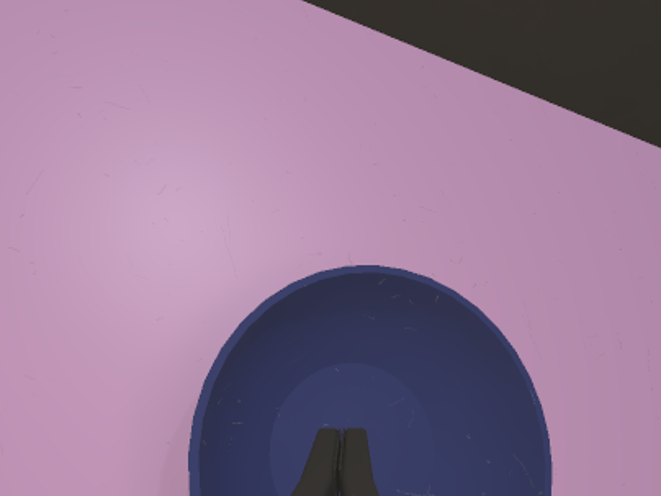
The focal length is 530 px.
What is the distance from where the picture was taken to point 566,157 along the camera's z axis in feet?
1.015

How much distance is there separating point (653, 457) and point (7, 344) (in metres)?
0.287

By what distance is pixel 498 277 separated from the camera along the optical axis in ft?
0.862

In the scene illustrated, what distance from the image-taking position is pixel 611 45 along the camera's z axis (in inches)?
23.87

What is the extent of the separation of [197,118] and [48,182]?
68 millimetres

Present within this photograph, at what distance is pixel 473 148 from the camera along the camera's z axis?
0.291 meters

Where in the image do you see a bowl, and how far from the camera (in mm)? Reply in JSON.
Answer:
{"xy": [413, 410], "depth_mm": 220}

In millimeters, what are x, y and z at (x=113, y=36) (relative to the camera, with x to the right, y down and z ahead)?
(-99, -97, 255)

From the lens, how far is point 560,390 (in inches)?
9.75

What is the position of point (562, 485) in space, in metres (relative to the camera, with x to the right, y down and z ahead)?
(0.105, 0.107, 0.229)

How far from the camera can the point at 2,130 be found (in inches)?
8.80

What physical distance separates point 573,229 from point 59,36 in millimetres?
272

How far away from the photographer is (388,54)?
0.983 ft

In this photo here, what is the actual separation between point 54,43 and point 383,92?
0.156 metres

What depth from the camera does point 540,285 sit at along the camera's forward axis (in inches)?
10.56
